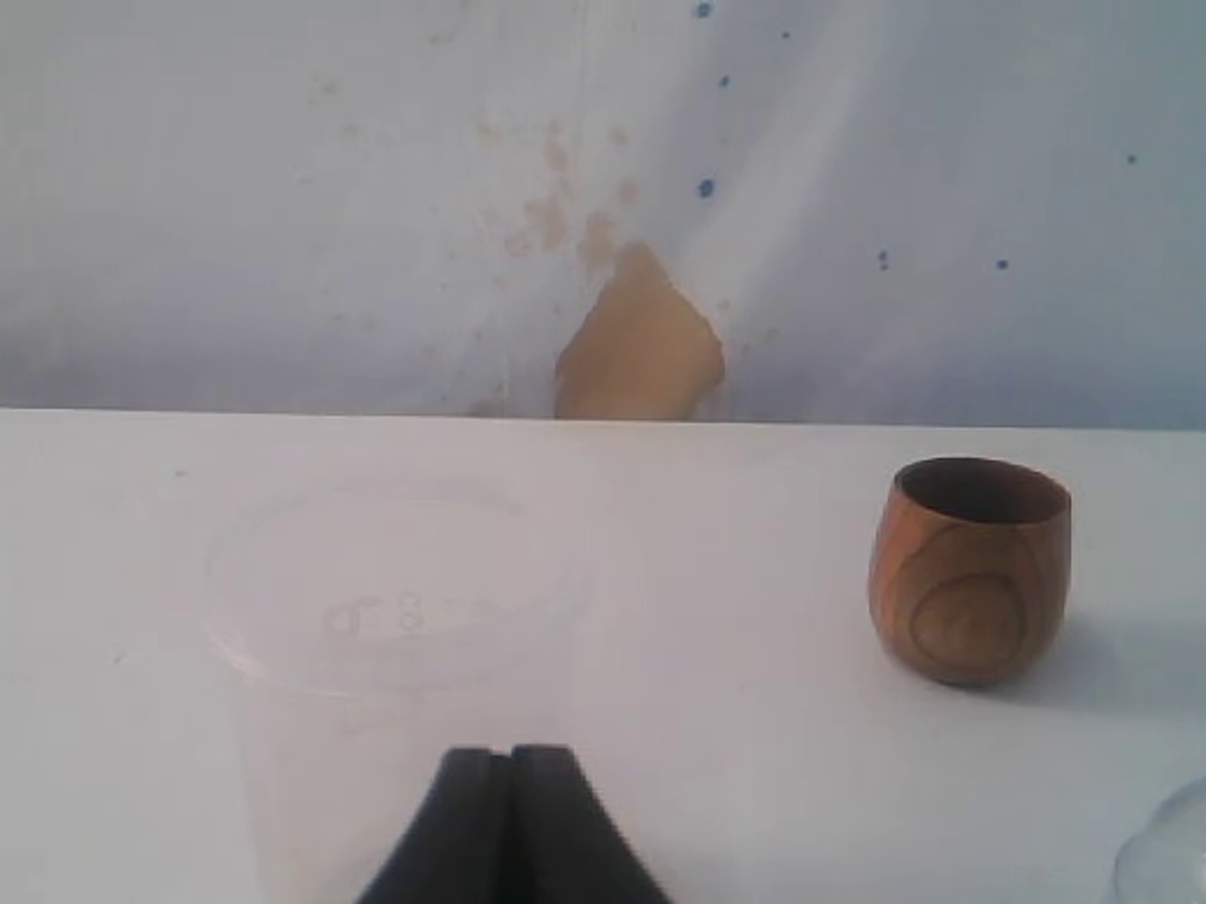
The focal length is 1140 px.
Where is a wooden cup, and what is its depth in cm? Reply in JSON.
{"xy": [970, 568], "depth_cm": 43.6}
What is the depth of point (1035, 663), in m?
0.463
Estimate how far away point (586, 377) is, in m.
0.781
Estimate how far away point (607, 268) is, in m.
0.749
